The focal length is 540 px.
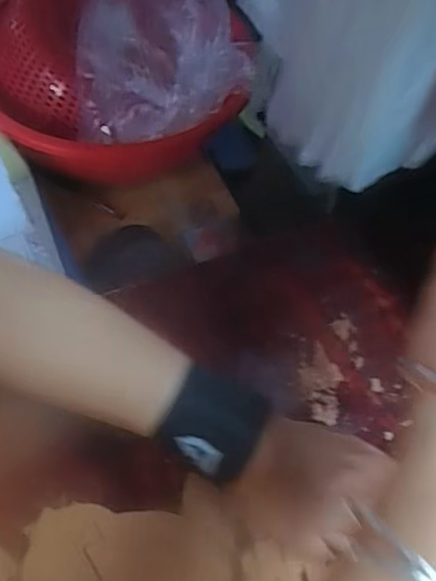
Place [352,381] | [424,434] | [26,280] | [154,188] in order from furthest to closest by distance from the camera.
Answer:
[154,188], [352,381], [26,280], [424,434]

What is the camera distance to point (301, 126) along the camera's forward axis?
378 mm

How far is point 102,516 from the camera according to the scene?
33.3 cm

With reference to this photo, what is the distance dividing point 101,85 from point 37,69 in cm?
9.1

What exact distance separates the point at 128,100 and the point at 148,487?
1.704ft

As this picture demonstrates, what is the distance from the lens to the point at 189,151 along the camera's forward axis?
76.8cm

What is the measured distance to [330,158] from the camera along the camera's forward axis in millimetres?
370

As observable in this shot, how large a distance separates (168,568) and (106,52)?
0.606 m

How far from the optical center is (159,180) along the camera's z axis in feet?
2.654

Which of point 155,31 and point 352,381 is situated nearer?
point 352,381

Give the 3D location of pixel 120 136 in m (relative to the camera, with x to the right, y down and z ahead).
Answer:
(-0.125, -0.194, 0.708)

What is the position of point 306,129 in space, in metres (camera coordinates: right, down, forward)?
(0.057, -0.104, 0.375)

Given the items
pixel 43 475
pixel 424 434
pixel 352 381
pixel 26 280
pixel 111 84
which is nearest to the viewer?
pixel 424 434

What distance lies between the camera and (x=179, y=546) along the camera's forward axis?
0.329 meters

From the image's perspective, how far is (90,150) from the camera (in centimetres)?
67.9

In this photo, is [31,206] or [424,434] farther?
[31,206]

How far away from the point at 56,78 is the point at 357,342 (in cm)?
50.9

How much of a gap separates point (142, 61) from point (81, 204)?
0.210 metres

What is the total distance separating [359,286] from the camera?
49.6cm

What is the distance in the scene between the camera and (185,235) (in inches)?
31.30

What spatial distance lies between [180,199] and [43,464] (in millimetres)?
539

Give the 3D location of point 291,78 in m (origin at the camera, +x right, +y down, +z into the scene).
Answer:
(0.046, -0.134, 0.368)

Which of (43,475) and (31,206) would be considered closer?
(43,475)
